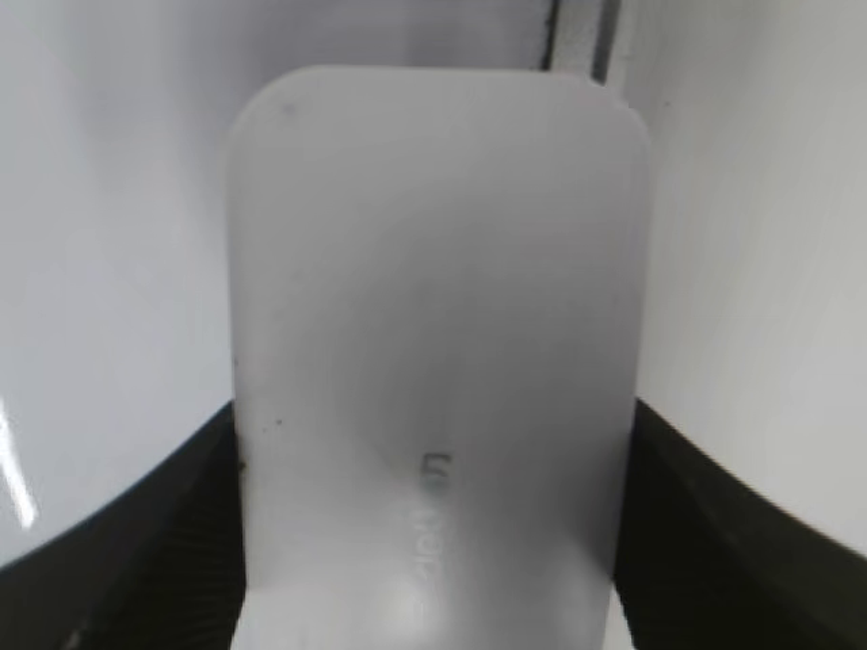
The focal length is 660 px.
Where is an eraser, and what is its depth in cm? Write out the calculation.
Position in the image: (434, 298)
Edge pixels: (233, 358), (637, 358)
Apparent span = 637 - 233 = 404 px
Real span ≈ 5.9 cm
Depth = focal length * real span / apparent span = 660 * 5.9 / 404 = 9.6 cm
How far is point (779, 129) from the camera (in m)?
0.165
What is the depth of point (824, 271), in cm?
18.4
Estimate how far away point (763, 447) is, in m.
0.212
